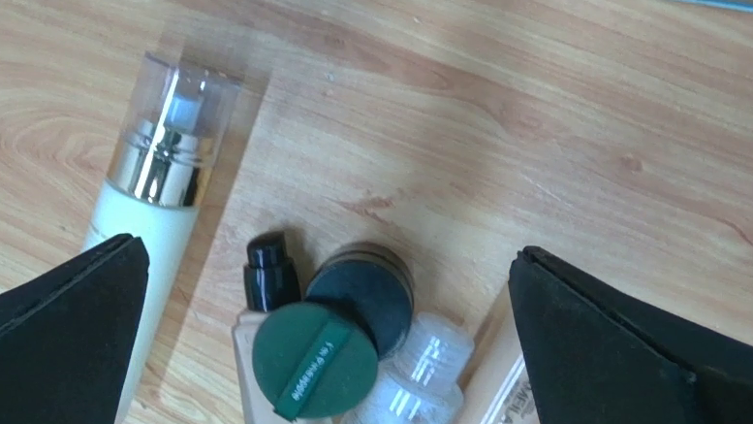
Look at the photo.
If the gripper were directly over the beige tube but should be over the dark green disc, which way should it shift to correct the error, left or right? left
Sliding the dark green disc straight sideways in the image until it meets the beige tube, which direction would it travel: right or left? right
